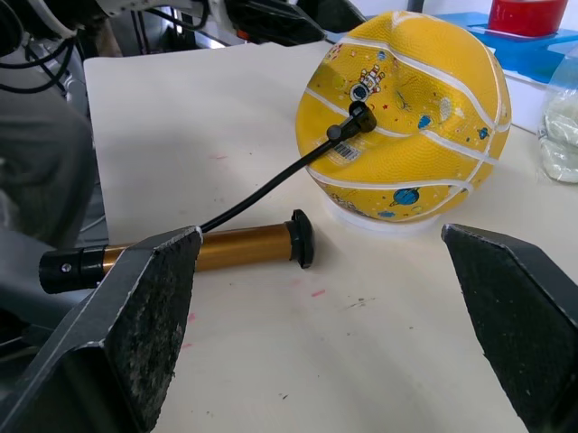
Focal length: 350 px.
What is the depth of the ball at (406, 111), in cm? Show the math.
Physical size ≈ 14.9 cm
Opposite edges: (364, 217), (443, 21)
Apparent size = √((443 − 364)² + (217 − 21)²) = 211 px
Depth = focal length × physical size ÷ apparent size = 350 × 14.9 ÷ 211 = 24.7 cm
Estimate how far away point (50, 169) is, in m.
0.827
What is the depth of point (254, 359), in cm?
21.9
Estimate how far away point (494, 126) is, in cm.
23.2
